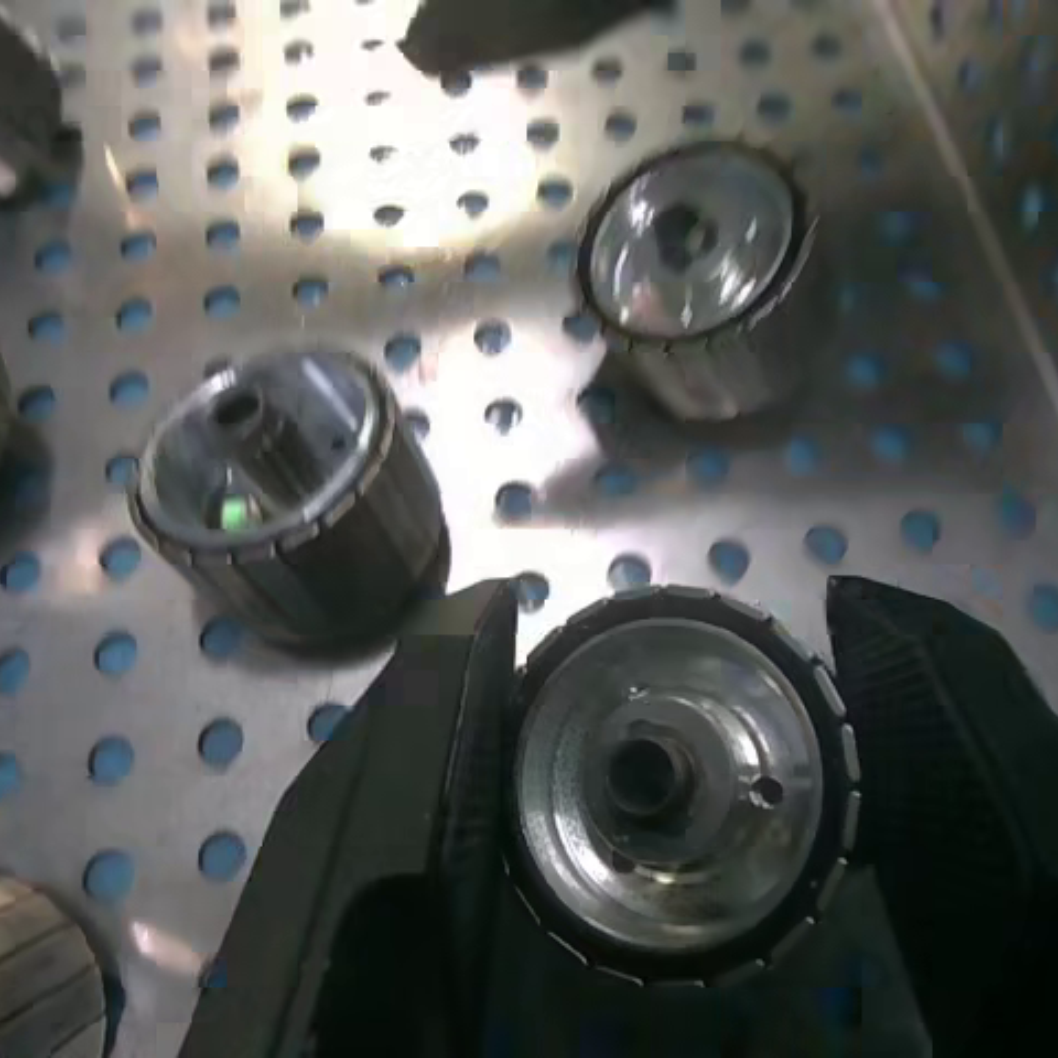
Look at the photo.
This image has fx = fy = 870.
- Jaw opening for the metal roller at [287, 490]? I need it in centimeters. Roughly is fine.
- 4 cm
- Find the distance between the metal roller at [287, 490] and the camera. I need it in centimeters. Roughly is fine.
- 11 cm
